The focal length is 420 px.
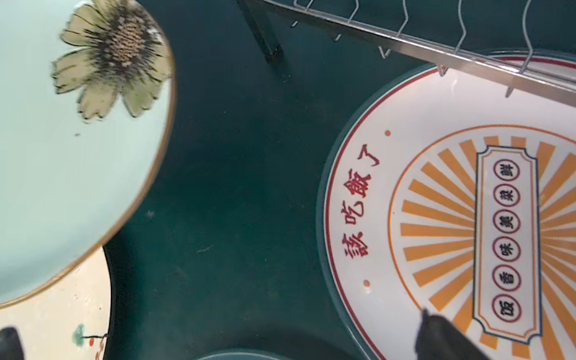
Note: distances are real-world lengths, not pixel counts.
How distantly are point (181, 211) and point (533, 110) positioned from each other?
0.778 ft

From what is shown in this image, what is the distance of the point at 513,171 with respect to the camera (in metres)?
0.271

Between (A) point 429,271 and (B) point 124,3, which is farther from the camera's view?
(A) point 429,271

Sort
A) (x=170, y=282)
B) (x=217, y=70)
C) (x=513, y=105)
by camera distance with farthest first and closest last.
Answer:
(x=217, y=70) → (x=170, y=282) → (x=513, y=105)

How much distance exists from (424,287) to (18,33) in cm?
28.5

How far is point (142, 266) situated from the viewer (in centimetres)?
31.8

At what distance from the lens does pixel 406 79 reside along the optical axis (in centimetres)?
28.7

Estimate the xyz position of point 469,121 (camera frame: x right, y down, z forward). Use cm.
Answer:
(10.9, -3.7, 28.3)

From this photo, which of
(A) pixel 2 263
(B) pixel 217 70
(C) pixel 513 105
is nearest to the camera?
(A) pixel 2 263

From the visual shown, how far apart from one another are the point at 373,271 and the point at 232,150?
127 millimetres

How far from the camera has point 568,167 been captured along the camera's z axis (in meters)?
0.264

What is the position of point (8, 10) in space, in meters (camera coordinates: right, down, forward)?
(-0.181, -0.102, 0.231)

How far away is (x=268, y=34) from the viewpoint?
0.318 m

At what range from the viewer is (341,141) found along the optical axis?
289 millimetres

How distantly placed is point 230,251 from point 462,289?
140 millimetres

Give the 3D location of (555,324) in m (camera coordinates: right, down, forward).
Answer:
(0.126, 0.062, 0.247)

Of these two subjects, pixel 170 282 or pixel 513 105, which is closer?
pixel 513 105

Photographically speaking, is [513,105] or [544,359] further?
[513,105]

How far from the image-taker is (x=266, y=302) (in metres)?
0.289

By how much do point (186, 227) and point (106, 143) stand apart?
115mm

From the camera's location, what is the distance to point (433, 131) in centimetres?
28.7

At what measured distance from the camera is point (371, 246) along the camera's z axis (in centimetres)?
27.7

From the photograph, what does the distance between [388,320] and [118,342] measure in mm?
186
